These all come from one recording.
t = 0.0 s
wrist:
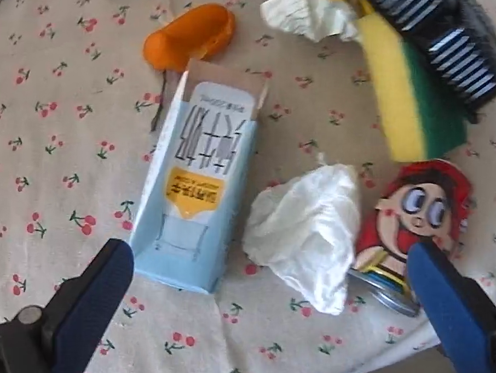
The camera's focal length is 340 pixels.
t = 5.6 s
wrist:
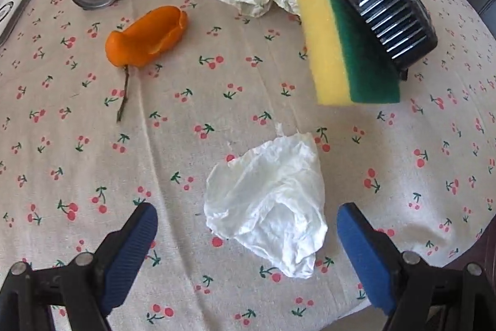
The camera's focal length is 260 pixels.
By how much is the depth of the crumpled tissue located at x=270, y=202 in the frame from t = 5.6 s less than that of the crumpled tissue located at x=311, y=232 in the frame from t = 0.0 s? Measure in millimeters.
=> 44 mm
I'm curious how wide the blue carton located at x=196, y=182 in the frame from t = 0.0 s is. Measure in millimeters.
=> 48 mm
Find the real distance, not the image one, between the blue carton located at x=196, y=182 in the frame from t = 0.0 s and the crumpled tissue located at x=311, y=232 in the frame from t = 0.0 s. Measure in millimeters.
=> 66 mm
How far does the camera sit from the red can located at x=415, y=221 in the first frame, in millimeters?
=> 160 mm
